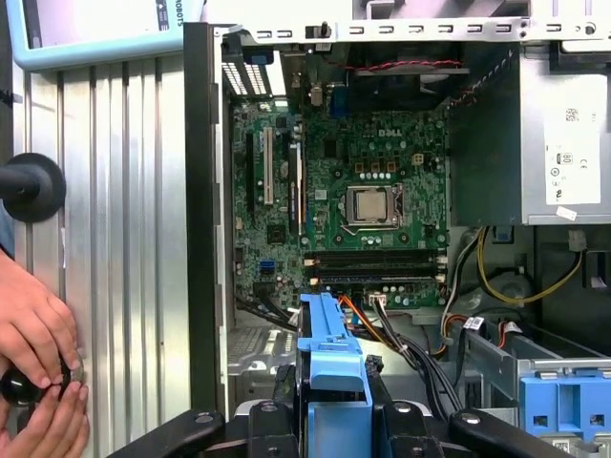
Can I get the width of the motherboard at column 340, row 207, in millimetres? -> 244
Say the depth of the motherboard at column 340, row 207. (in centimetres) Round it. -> 43
